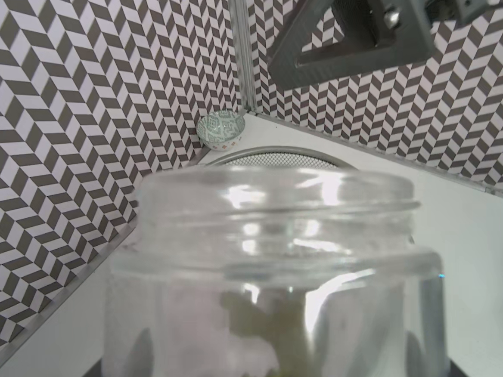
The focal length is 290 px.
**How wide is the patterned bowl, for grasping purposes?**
It measures about 3.8 in.

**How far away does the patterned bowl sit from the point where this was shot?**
I'd estimate 25.3 in.

